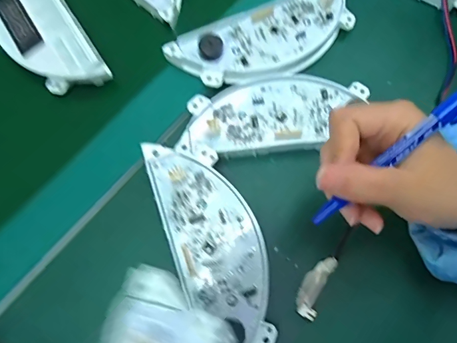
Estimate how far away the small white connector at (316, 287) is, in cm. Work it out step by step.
Edge pixels: (329, 256), (303, 318)
True span ≈ 5.0 cm
Span in the image = √((329 − 303)² + (318 − 256)²) = 67 px
Focal length ≈ 390 px
Distance = focal length × true span ÷ span in the image = 390 × 5.0 ÷ 67 = 29.1 cm
